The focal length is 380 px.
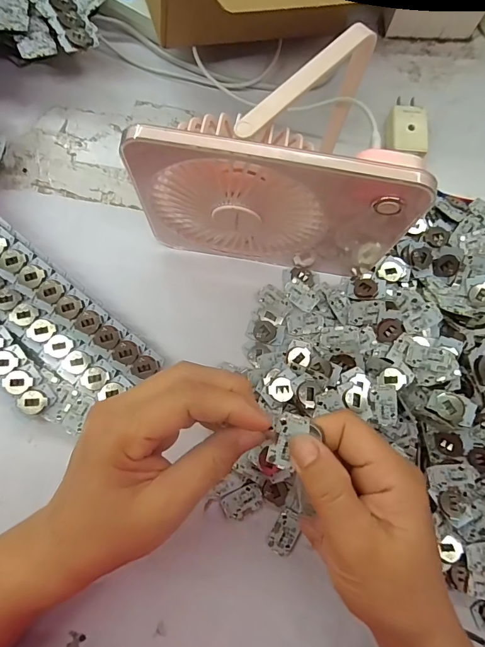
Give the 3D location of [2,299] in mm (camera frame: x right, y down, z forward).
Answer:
(-183, -18, 292)

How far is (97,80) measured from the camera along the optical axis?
1.189 feet

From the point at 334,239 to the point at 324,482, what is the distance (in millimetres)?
205

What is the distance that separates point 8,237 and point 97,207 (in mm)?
76

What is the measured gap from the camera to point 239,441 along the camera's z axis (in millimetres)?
202

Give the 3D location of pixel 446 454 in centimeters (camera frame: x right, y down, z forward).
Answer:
(14.8, 9.6, 27.9)

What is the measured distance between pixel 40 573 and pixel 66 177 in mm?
300

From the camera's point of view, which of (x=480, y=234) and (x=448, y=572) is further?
(x=480, y=234)

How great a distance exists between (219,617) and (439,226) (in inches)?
13.69

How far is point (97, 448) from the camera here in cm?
17.9

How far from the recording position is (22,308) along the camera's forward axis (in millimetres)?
293

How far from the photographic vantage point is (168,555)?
0.278 m

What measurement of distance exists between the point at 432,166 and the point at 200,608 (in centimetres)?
40.8

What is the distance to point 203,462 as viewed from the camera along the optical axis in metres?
0.195

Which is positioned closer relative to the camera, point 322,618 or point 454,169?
point 322,618

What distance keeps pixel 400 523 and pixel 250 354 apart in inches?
6.18

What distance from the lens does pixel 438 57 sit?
0.384 m

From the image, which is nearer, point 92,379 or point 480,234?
point 92,379

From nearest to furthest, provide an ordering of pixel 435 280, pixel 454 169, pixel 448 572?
pixel 448 572 < pixel 435 280 < pixel 454 169

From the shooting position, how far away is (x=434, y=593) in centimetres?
18.7

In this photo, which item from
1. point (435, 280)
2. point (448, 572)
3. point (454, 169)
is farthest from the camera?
point (454, 169)

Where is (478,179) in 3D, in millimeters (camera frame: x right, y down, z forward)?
(218, -133, 354)

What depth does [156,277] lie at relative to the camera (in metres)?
0.322
